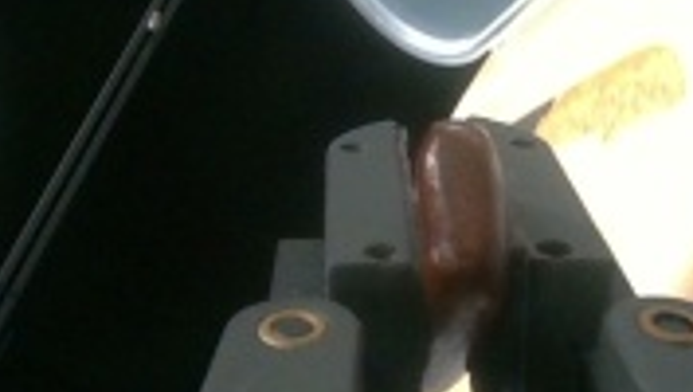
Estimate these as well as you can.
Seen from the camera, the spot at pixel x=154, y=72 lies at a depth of 1.282 meters.
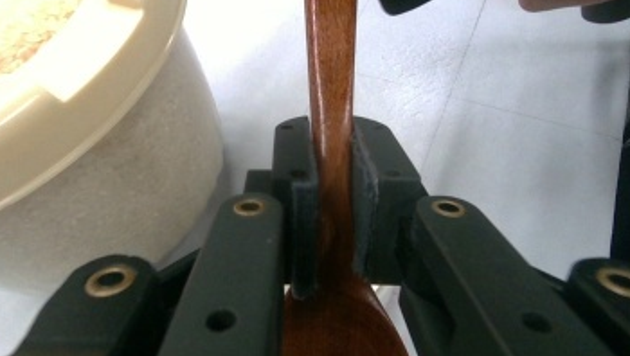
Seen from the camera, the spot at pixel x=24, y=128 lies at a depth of 0.109 meters.
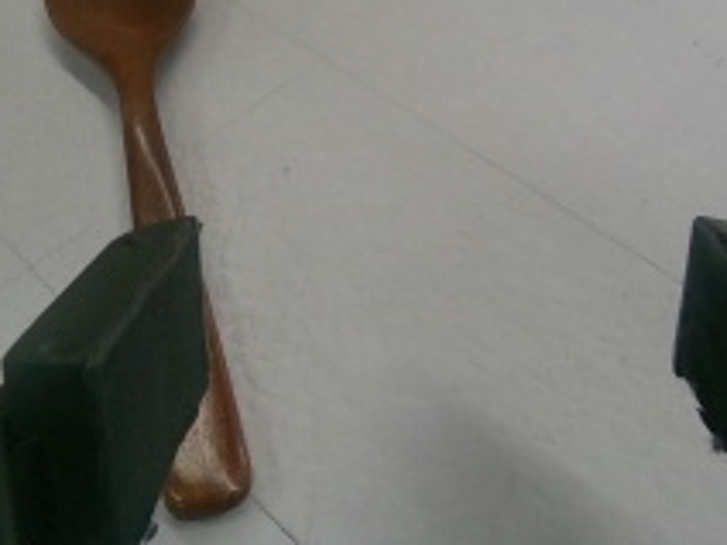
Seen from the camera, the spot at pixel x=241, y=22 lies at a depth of 0.211 meters.
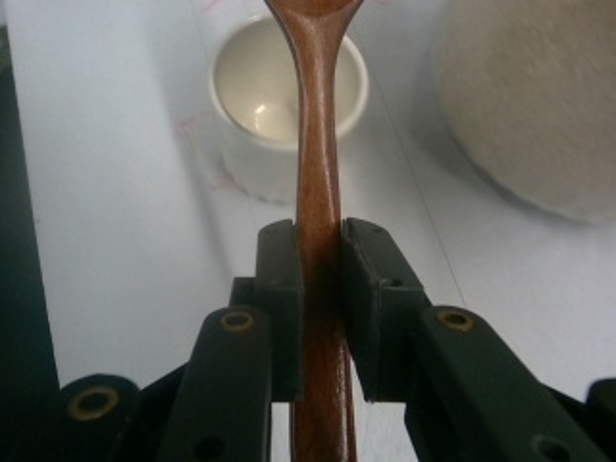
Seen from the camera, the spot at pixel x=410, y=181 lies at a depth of 0.233 meters.
